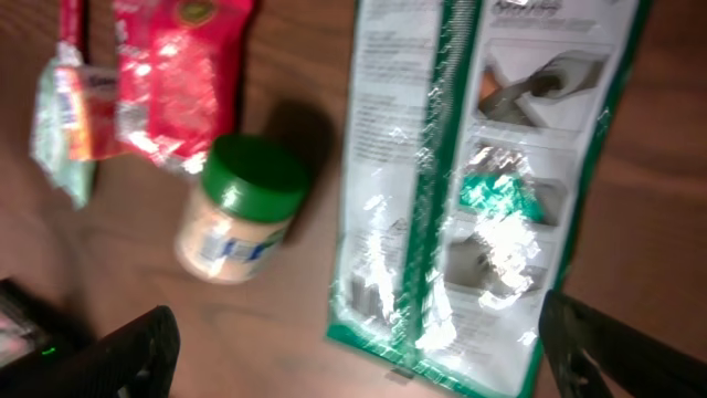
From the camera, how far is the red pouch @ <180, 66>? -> about 24.2 cm
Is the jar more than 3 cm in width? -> yes
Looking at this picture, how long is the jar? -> about 10.0 cm
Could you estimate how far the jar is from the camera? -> about 20.6 cm
